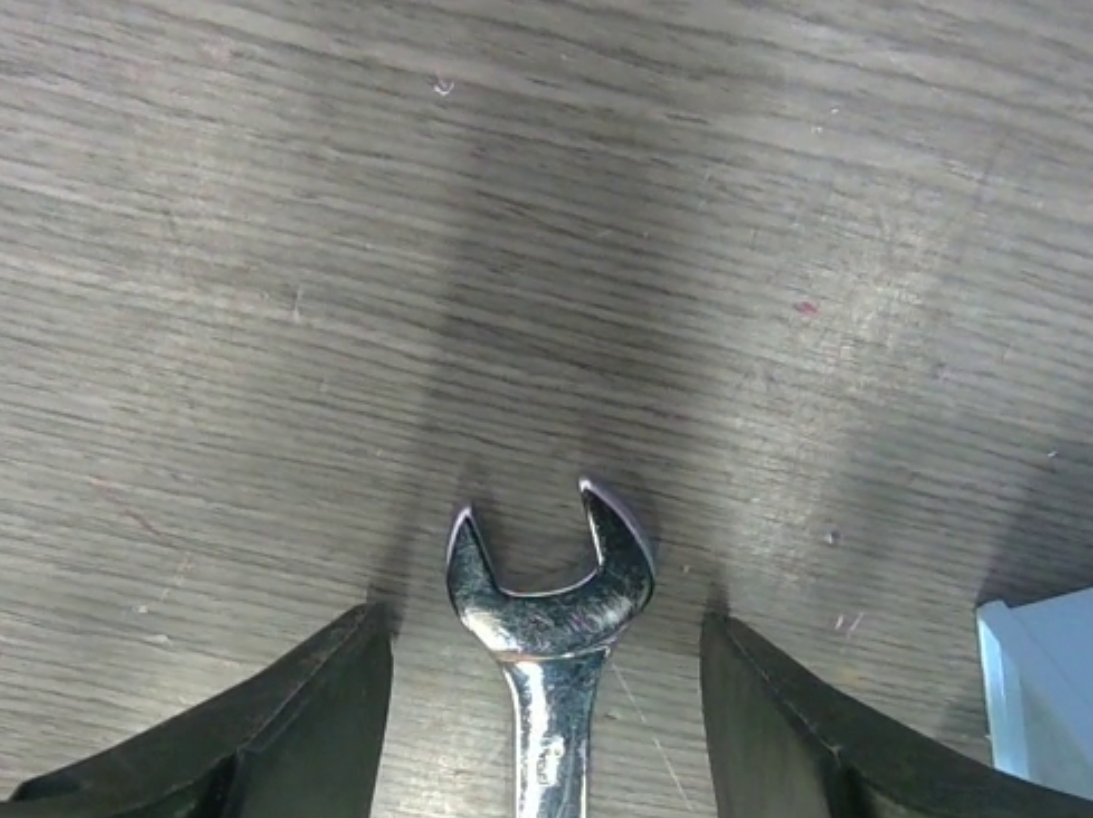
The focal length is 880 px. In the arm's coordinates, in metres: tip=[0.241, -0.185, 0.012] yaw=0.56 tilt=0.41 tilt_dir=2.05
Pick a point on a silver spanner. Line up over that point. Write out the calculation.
Silver spanner: pixel (546, 638)
Going straight down, the gripper lands at: (542, 628)
Gap right in the image ≈ 0.001 m
Gap up in the image ≈ 0.001 m
Image right, in the arm's axes = (cos(yaw), sin(yaw)) = (cos(0.56), sin(0.56)) = (0.847, 0.531)
Image up, in the arm's axes = (-sin(yaw), cos(yaw)) = (-0.531, 0.847)
Move = gap right * image right + gap up * image up = 0.001 * (0.847, 0.531) + 0.001 * (-0.531, 0.847) = (0.000, 0.001) m
Target = tip + move = (0.241, -0.185) + (0.000, 0.001) = (0.241, -0.184) m
Length of the move = sqrt(0.000^2 + 0.001^2) = 0.001 m
Lined up already (within 0.02 m)? 0.001 < 0.02, so yes
